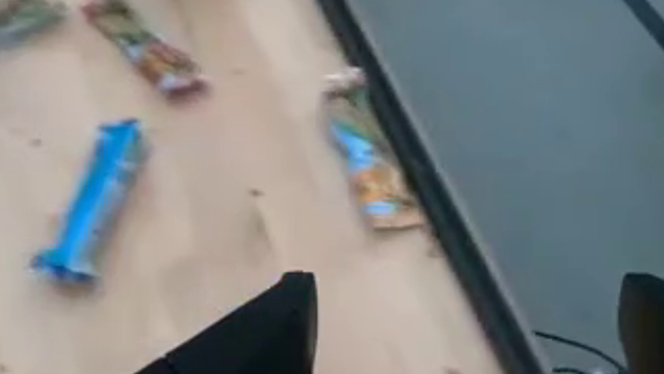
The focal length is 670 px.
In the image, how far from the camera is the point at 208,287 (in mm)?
469

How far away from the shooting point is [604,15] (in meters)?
1.79

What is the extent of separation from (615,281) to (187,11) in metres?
1.13

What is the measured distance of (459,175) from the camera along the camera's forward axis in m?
1.51

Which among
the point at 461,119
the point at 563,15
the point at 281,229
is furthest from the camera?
the point at 563,15

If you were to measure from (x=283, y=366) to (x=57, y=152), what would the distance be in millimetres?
486

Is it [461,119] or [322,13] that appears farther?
[461,119]

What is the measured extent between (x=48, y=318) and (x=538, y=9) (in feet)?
5.39

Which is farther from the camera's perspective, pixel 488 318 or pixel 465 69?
pixel 465 69

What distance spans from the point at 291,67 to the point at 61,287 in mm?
245

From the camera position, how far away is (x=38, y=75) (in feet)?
1.85

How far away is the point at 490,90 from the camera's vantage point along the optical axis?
1.65 m

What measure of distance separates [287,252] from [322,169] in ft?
0.24

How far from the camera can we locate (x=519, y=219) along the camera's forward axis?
1458 millimetres

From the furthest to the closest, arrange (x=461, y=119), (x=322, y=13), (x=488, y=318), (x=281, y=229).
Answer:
1. (x=461, y=119)
2. (x=322, y=13)
3. (x=281, y=229)
4. (x=488, y=318)

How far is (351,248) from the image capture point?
1.590 ft

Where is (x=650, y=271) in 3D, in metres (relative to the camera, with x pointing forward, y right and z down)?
(1.393, 0.694, 0.183)

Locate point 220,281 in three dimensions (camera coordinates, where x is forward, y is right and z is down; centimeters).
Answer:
(47.2, -7.4, 6.5)

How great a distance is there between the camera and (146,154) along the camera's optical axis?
0.53 m

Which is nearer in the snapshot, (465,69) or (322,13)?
(322,13)

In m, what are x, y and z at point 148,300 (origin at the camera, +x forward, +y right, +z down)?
(0.465, -0.121, 0.076)

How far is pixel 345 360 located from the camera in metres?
0.44

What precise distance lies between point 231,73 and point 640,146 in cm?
129.6
